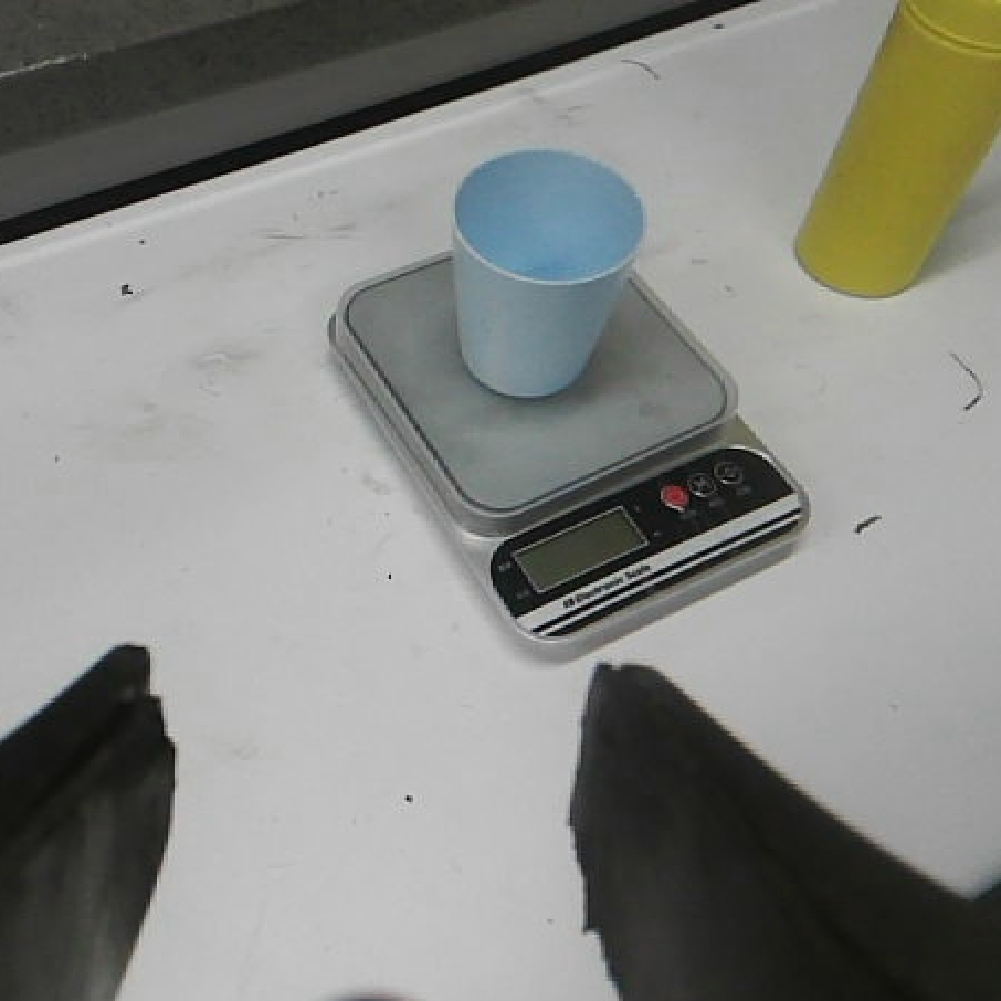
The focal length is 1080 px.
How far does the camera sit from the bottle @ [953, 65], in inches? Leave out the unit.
17.8
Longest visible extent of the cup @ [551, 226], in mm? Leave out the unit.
99
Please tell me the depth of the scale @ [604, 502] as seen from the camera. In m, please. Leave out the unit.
0.458
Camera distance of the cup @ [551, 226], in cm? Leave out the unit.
46.0
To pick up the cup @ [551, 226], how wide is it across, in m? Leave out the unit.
0.066
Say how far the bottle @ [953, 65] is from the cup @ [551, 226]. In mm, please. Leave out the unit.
176
